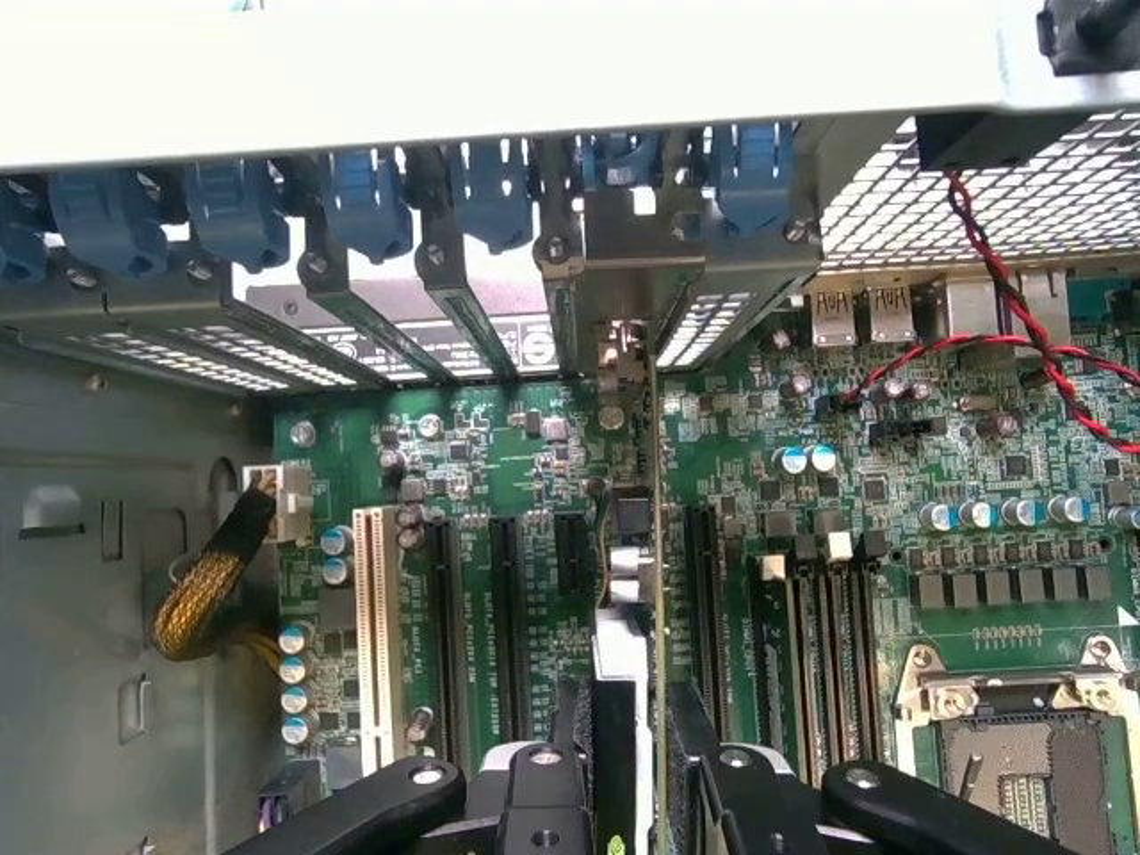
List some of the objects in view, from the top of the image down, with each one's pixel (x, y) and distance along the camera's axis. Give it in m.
- blue plastic clip: [608, 159], 0.112 m
- blue plastic clip: [750, 164], 0.104 m
- blue plastic clip: [492, 203], 0.108 m
- blue plastic clip: [232, 205], 0.107 m
- blue plastic clip: [366, 211], 0.107 m
- blue plastic clip: [107, 219], 0.106 m
- green computer motherboard: [936, 579], 0.216 m

